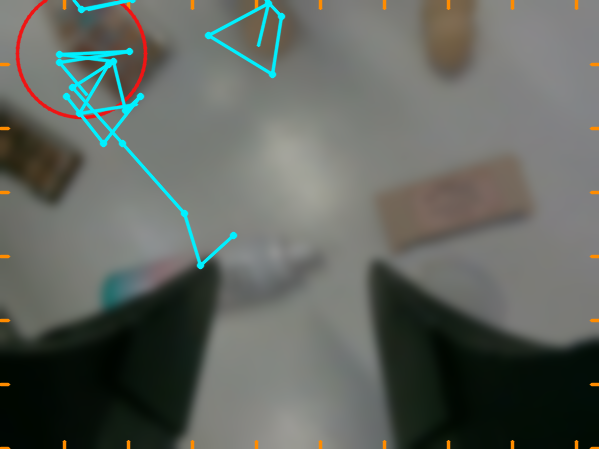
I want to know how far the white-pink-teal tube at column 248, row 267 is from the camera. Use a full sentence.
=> The picture puts the white-pink-teal tube at column 248, row 267 at a depth of 0.255 m.
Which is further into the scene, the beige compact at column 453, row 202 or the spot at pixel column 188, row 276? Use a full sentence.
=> Comparing the spot at pixel column 188, row 276 and the beige compact at column 453, row 202, the more distant object is the beige compact at column 453, row 202.
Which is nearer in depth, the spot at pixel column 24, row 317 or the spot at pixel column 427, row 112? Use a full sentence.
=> Of the spot at pixel column 24, row 317 and the spot at pixel column 427, row 112, the shallower in depth is the spot at pixel column 427, row 112.
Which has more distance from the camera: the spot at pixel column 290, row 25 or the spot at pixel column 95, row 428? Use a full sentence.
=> As for the spot at pixel column 95, row 428 and the spot at pixel column 290, row 25, the farther away is the spot at pixel column 290, row 25.
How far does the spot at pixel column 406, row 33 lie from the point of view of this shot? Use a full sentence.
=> The spot at pixel column 406, row 33 appears at a camera distance of 0.294 m.
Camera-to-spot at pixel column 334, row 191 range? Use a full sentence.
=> Relative to the camera, the spot at pixel column 334, row 191 sits at a depth of 0.293 m.
